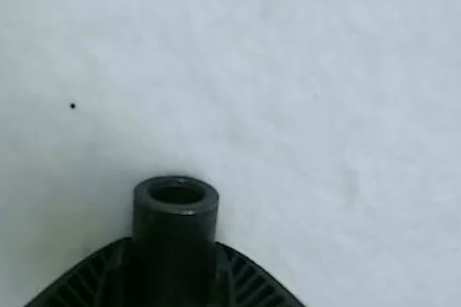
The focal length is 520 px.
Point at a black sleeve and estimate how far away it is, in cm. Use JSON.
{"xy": [174, 219], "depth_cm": 12.3}
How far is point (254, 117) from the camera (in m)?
0.141
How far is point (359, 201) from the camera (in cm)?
15.1
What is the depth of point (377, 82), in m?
0.138
